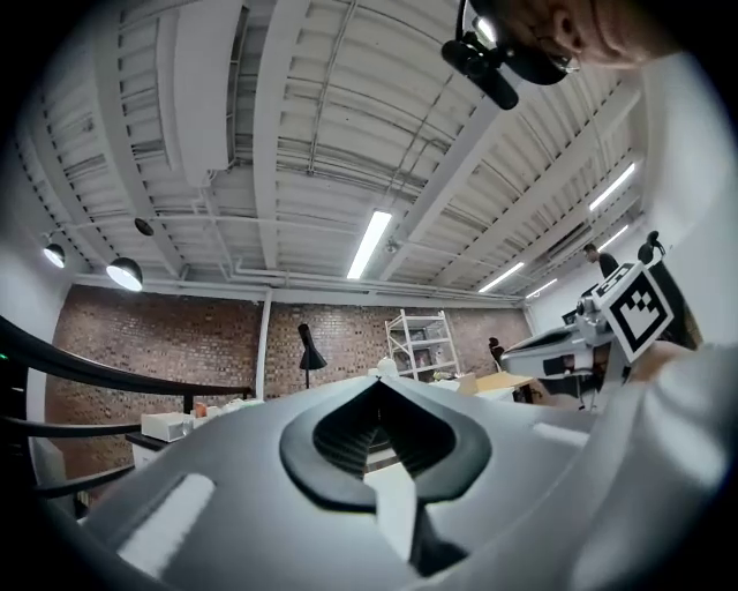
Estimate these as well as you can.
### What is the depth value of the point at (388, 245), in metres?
About 2.155m.

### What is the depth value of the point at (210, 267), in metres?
About 2.475m.

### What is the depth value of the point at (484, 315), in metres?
About 4.650m.

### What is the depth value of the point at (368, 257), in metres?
About 2.147m.

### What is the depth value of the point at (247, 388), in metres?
About 1.847m.

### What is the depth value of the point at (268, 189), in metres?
About 1.541m.

